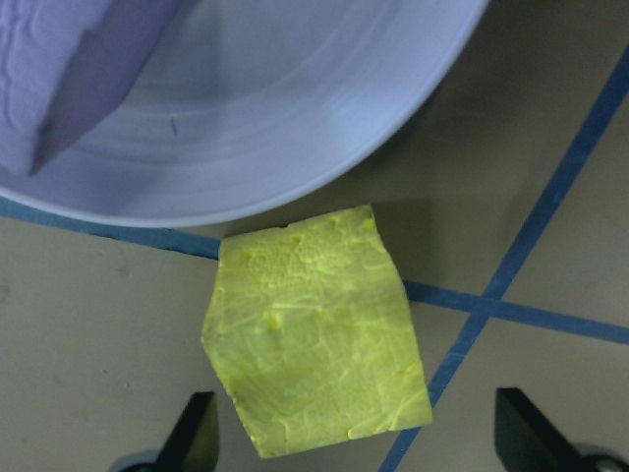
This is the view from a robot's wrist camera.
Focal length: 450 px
Width-wise, the yellow block at (311, 343) comes in at 6.0cm.
The yellow block at (311, 343) has a depth from the camera of 13.5cm.
